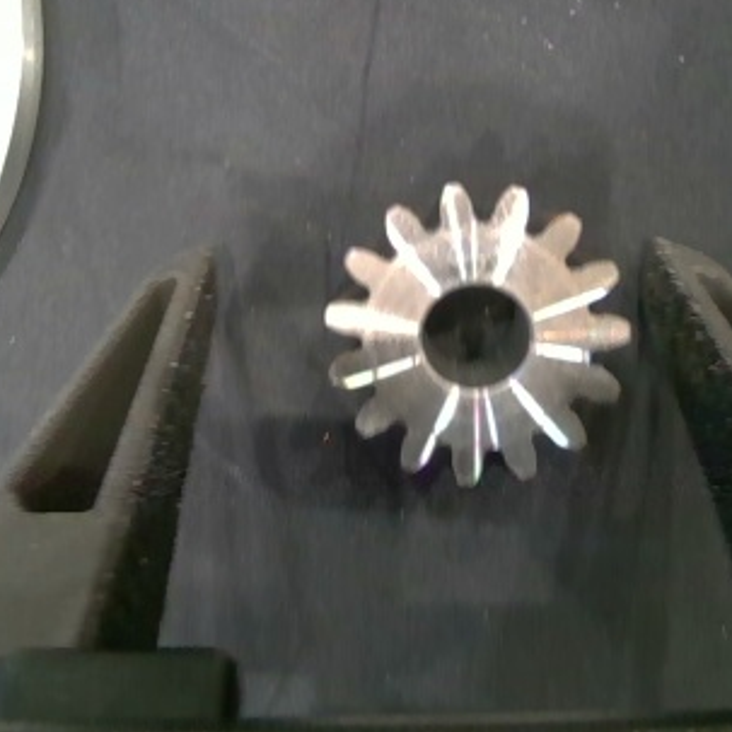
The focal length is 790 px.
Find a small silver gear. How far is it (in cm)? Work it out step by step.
Pixel: (477, 327)
Edge pixels: (363, 343), (625, 319)
Span in pixels = sqrt((625 - 363)^2 + (343 - 319)^2) = 263 px
True span ≈ 3.7 cm
Depth = focal length * true span / span in pixels = 790 * 3.7 / 263 = 11.1 cm
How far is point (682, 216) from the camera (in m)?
0.128
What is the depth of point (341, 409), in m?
0.138
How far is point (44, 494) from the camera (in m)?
0.082
